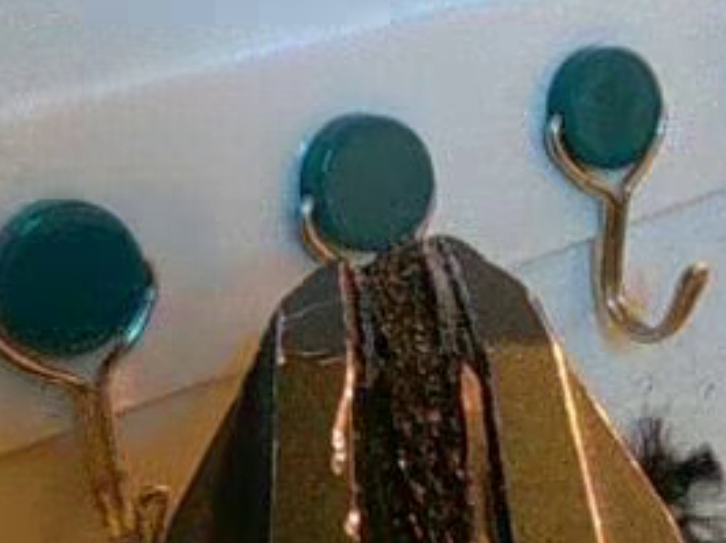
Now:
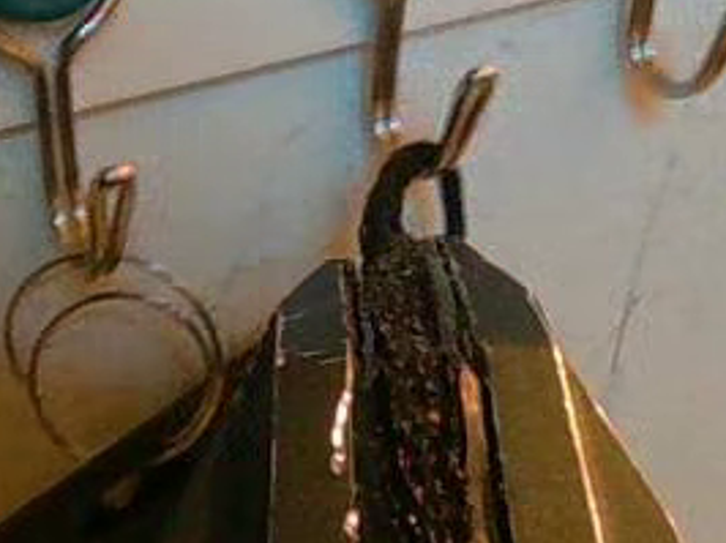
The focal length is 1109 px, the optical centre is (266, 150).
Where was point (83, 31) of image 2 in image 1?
[117, 353]
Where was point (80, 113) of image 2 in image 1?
[118, 419]
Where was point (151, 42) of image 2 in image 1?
[175, 349]
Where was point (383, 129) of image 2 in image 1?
hidden
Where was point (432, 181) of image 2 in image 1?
hidden
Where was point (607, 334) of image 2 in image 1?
out of view
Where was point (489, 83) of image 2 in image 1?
hidden
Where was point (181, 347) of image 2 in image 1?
out of view
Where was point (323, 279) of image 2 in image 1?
on the gripper
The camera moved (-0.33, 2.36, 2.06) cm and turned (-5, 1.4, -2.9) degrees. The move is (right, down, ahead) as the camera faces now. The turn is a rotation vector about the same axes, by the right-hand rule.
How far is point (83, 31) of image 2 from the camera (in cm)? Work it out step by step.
Match in image 1: (117, 353)
Lens distortion: small
Without the rotation = (117, 353) rotated by (5, -1.4, 2.9) degrees = (84, 247)
Shift in y = 247 - 31 = 216 px
Pixels from centre = 247 - 150 = 97 px
Depth = (focal length * move down - pixels from centre * move ahead) / shift = (1109 * 2.36 - 97 * 2.06) / 216 = (2617.24 - 199.82) / 216 = 2417.42 / 216 = 11.2 cm
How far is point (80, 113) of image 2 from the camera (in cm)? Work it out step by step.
Match in image 1: (118, 419)
Lens distortion: small
Without the rotation = (118, 419) rotated by (5, -1.4, 2.9) degrees = (82, 311)
Shift in y = 311 - 113 = 198 px
Pixels from centre = 311 - 150 = 161 px
Depth = (focal length * move down - pixels from centre * move ahead) / shift = (1109 * 2.36 - 161 * 2.06) / 198 = (2617.24 - 331.66) / 198 = 2285.58 / 198 = 11.5 cm
